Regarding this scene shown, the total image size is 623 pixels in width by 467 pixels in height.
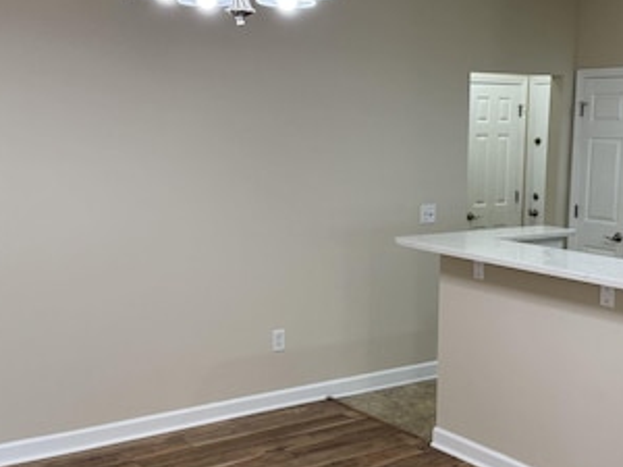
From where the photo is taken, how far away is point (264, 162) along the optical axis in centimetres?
497

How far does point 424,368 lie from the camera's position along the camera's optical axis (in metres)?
5.73

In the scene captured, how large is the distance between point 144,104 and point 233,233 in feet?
2.73

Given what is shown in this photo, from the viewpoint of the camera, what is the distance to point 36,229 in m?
4.35

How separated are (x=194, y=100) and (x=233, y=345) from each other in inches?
52.8

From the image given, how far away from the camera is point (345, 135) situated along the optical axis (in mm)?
5233

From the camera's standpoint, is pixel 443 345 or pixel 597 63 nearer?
pixel 443 345

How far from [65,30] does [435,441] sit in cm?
269

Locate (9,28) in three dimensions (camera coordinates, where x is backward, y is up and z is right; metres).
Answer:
(-4.20, 0.92, -1.35)

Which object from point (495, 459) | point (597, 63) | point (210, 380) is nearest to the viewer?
point (495, 459)

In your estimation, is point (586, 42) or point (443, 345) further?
point (586, 42)

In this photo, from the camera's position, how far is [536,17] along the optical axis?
19.2 feet

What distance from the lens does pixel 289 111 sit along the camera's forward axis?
502 cm

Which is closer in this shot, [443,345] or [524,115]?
[443,345]

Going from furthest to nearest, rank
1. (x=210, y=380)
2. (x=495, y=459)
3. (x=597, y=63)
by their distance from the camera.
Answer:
(x=597, y=63) → (x=210, y=380) → (x=495, y=459)

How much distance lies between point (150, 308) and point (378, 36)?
2042mm

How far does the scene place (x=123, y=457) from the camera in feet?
14.6

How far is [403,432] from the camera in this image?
4773 millimetres

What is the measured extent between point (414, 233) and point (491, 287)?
1425 millimetres

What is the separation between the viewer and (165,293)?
4.74 meters

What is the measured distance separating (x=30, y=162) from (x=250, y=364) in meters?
1.62

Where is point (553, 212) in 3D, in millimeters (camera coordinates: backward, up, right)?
(-6200, 146, 1697)

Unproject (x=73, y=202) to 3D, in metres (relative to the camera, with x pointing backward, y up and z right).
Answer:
(-4.43, 0.15, -1.13)
